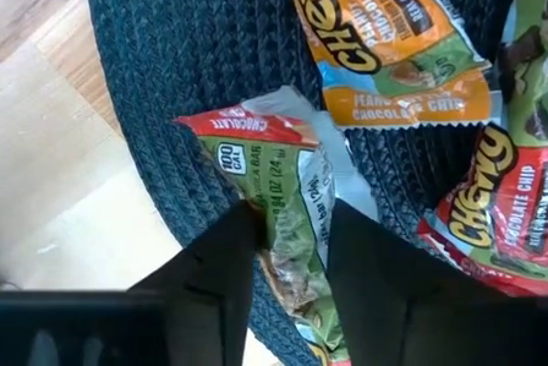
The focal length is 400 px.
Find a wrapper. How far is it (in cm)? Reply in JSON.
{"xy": [363, 25], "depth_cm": 8.8}
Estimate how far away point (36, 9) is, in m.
0.111
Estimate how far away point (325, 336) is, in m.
0.112
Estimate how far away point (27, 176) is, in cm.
13.8
